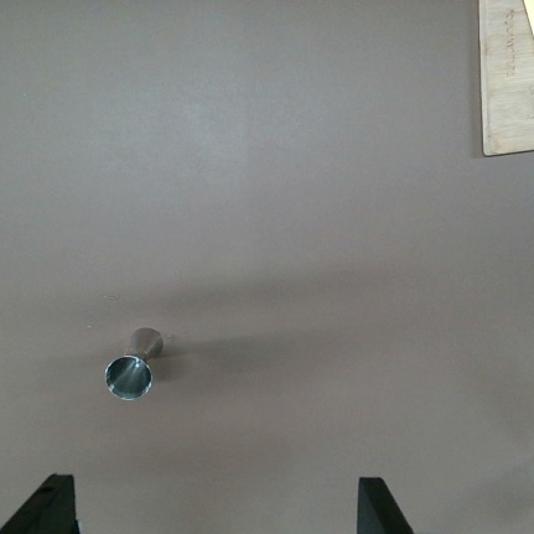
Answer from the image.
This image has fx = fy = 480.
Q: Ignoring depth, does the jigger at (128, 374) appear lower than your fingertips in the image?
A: No.
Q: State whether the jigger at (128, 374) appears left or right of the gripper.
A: For alignment with the jigger at (128, 374), the direction of travel is left.
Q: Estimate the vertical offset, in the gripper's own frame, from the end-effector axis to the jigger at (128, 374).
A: In the gripper's own frame, the vertical correction needed to align with the jigger at (128, 374) is 1.7 in down.
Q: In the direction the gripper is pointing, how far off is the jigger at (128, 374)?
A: Only counting the approach direction, the jigger at (128, 374) is forward of the fingertip plane by 13.4 in.
